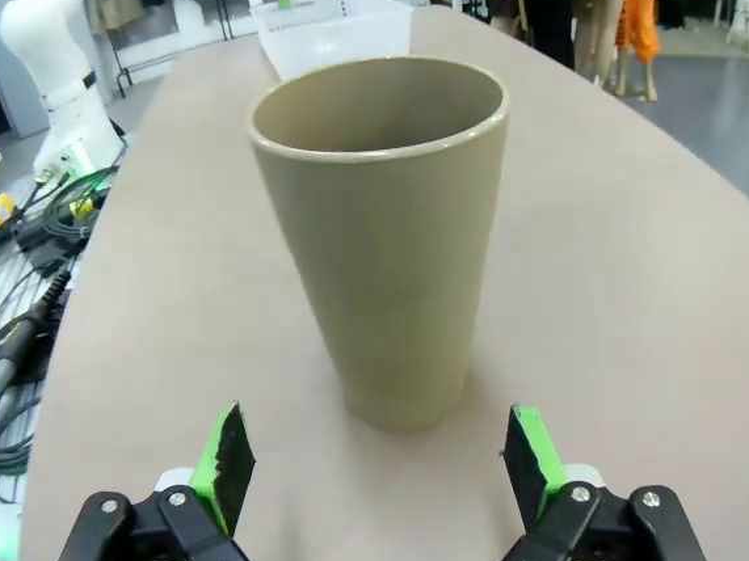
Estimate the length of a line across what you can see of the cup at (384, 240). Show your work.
Physical size: about 7.0 cm
Endpoints: (281, 226), (484, 254)
Apparent size = sqrt((484 - 281)^2 + (254 - 226)^2) = 205 px
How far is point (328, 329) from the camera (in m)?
0.186
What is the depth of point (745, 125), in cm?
220.3
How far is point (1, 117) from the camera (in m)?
3.506
